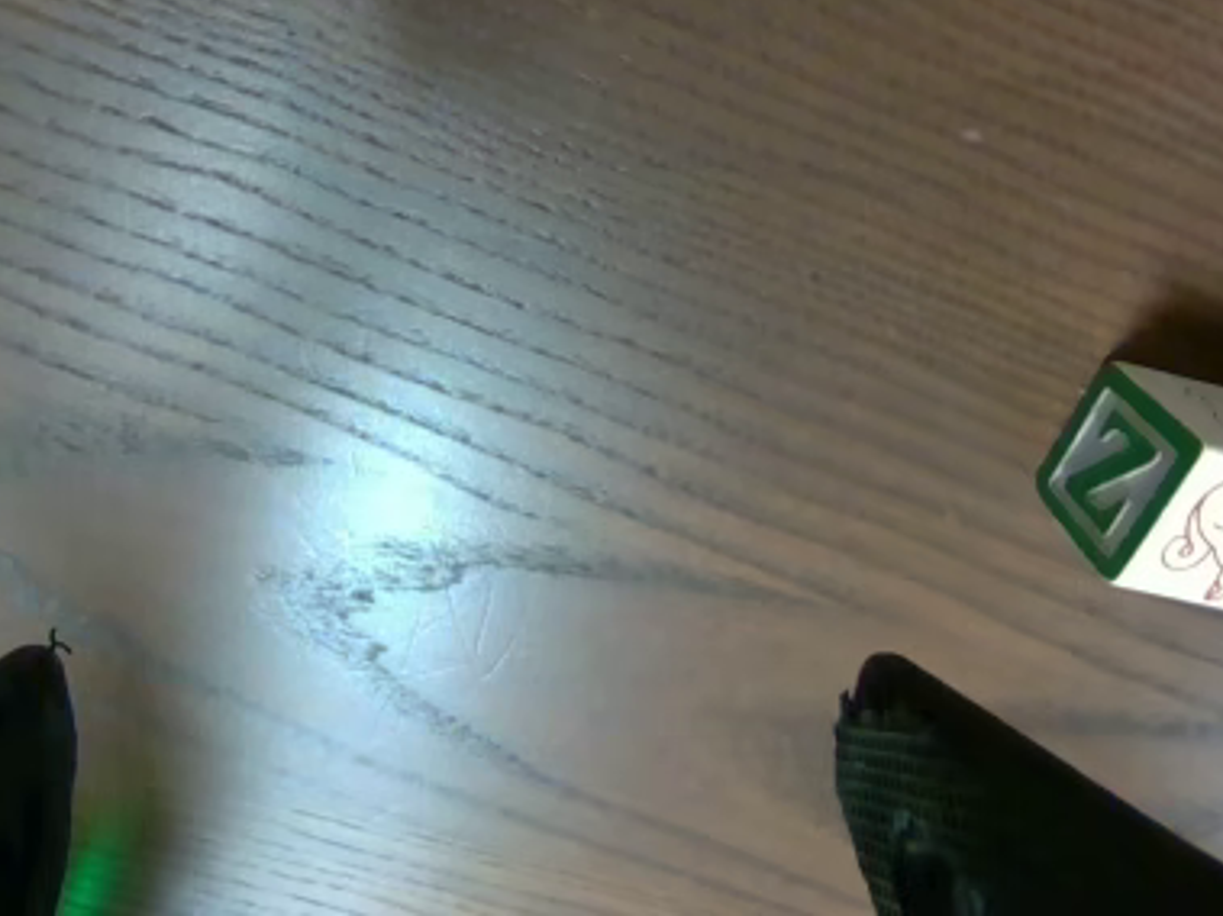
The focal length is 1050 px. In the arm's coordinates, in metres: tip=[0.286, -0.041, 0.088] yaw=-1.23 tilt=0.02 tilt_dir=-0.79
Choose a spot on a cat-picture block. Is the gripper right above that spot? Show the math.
Cat-picture block: pixel (1202, 498)
Going straight down, the gripper lands at: (446, 281)
Offset right in the picture ≈ 0.123 m
Offset up in the picture ≈ -0.024 m
Picture right, in the arm's axes = (cos(yaw), sin(yaw)) = (cos(-1.23), sin(-1.23)) = (0.334, -0.942)
Picture up, in the arm's axes = (-sin(yaw), cos(yaw)) = (0.942, 0.334)
Move = offset right × picture right + offset up × picture up = 0.123 × (0.334, -0.942) + (-0.024) × (0.942, 0.334) = (0.018, -0.124) m
Target = tip + move = (0.286, -0.041) + (0.018, -0.124) = (0.304, -0.165) m
Distance to move = √(0.018² + (-0.124)²) = 0.125 m
Lined up (within 0.02 m)? 0.125 ≥ 0.02, so no
